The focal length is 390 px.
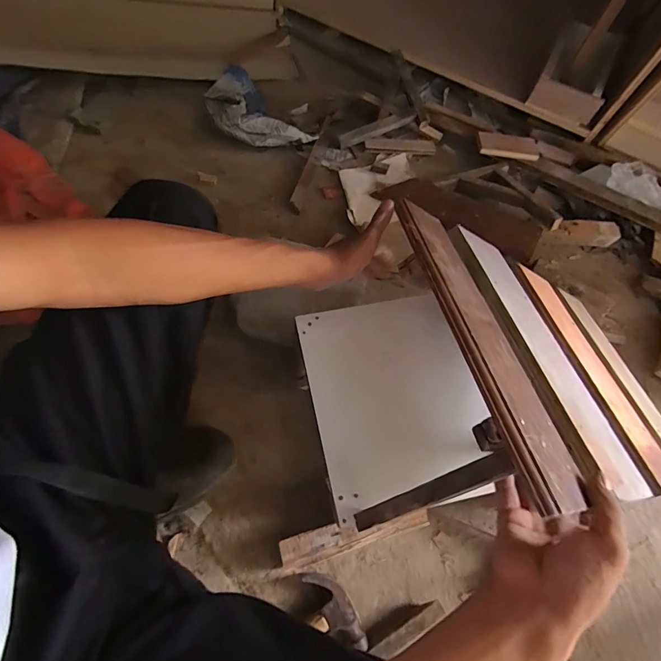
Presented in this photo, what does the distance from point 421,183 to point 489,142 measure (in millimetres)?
204

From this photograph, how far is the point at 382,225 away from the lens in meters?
0.457

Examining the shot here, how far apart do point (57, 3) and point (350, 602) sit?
4.507 feet

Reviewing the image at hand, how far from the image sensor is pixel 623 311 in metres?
0.855

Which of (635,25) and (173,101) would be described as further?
(635,25)

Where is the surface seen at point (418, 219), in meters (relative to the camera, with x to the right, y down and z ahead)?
(0.100, -0.130, 0.458)

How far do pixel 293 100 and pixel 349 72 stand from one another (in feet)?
0.595

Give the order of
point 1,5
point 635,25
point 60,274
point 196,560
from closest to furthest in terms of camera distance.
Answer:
point 60,274 → point 196,560 → point 1,5 → point 635,25

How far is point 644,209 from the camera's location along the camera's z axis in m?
0.932

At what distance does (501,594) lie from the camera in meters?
0.299

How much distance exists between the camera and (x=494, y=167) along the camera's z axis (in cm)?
94.9

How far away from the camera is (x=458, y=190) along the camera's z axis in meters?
0.921

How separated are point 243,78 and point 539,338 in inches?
37.80

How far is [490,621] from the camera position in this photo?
0.952 ft

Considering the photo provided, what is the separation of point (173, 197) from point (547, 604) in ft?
1.627

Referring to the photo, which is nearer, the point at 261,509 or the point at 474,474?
the point at 474,474

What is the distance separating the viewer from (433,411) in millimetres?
511

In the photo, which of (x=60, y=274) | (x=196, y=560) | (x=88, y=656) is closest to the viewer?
(x=60, y=274)

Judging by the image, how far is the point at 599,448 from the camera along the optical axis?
0.394 meters

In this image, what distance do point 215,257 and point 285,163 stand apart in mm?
663

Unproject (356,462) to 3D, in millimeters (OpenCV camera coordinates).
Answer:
(30, 167, 496)

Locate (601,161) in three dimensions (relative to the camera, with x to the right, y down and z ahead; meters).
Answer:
(0.643, -0.406, 0.967)
